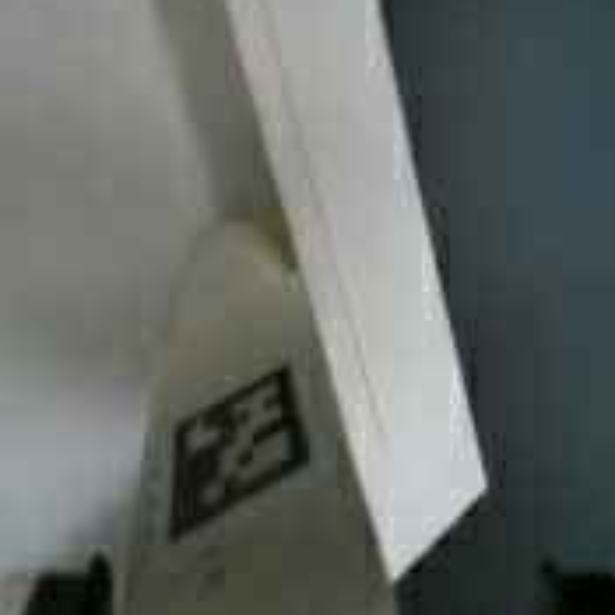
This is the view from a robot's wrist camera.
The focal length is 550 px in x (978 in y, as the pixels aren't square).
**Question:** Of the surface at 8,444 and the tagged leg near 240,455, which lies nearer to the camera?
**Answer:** The tagged leg near 240,455.

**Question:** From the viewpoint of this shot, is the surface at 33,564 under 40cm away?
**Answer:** Yep.

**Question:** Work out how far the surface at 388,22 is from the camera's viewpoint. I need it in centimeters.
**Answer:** Approximately 14.0cm.

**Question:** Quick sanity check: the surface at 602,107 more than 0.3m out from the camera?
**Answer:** Nope.

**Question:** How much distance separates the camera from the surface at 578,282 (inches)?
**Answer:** Approximately 6.5in.

